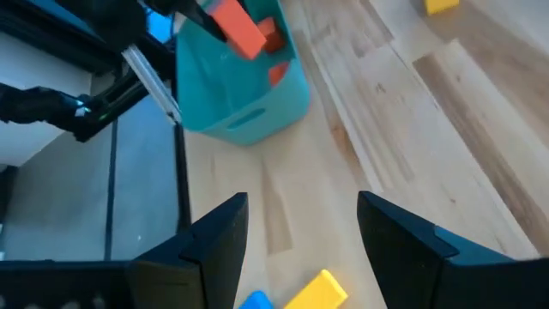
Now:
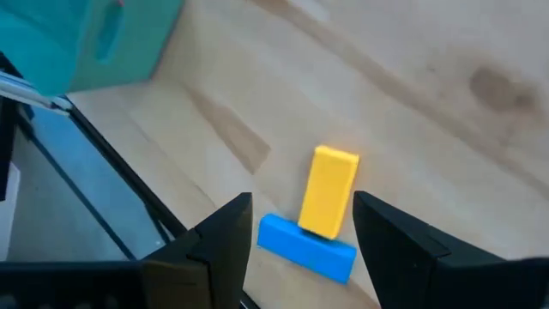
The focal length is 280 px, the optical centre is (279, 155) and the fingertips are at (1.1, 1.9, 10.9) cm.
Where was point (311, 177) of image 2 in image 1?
[309, 286]
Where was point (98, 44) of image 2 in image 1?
[235, 122]
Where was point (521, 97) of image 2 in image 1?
out of view
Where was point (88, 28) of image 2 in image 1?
[237, 115]
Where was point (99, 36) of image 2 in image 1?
[236, 120]
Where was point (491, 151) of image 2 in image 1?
out of view
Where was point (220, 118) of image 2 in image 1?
[271, 202]
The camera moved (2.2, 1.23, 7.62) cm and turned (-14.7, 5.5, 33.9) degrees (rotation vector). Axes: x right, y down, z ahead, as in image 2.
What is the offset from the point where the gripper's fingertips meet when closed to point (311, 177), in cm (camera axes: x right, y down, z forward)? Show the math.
Match in image 1: (309, 286)
Lens distortion: small, but the shift is too small to rely on once the turn is undone
Depth ≈ 19.4 cm
Right of the camera = (x - centre x) · depth / focal length = (311 - 279) · 19.4 / 280 = 2.2 cm
Down from the camera = (y - centre y) · depth / focal length = (177 - 155) · 19.4 / 280 = 1.5 cm
From the fingertips = (right, down, depth) - fingertips = (2.2, 1.5, 19.4) - (1.1, 1.9, 10.9) = (1.1, -0.4, 8.5) cm
Would the fingertips close on that exact spot? no
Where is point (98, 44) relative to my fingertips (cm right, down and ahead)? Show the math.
Match in image 1: (235, 122)
Lens distortion: small
With the camera's turn undone = (235, 122) rotated by (14.7, -5.5, -33.9) degrees = (172, 90)
Parallax in x = 172 - 98 = 74 px
Pixels from centre = 172 - 279 = -107 px
Depth = (focal length · move right - pixels from centre · move ahead) / parallax = (280 · 2.2 - (-107) · 7.62) / 74 = (616 - (-815.34)) / 74 = 1431.34 / 74 = 19.3 cm
Right of the camera ≈ -12.7 cm
Down from the camera ≈ -7.7 cm
From the fingertips = (right, down, depth) - fingertips = (-12.7, -7.7, 19.3) - (1.1, 1.9, 10.9) = (-13.8, -9.6, 8.4) cm
Would the fingertips close on that exact spot? no
